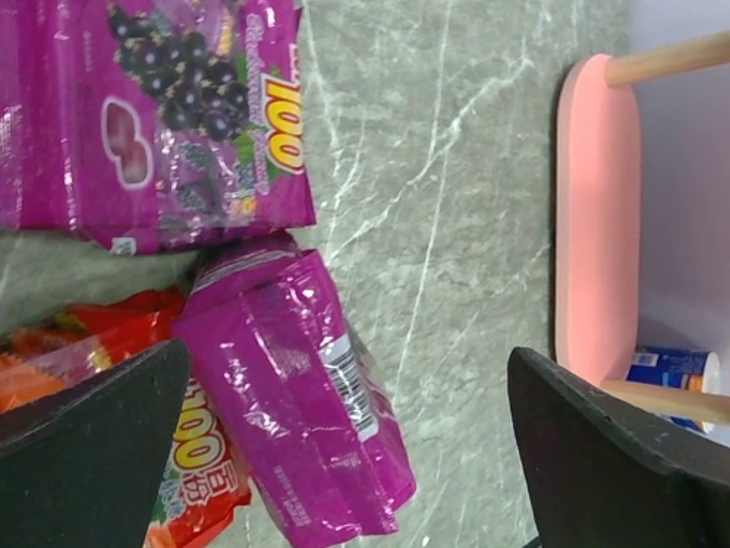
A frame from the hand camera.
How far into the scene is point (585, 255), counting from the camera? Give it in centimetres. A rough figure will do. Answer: 62 centimetres
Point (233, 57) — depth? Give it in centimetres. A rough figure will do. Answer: 30 centimetres
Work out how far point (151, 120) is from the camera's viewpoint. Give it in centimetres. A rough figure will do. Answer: 27 centimetres
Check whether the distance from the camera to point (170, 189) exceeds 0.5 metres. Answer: No
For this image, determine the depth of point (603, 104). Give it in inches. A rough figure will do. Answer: 25 inches
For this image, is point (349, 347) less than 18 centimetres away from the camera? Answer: No
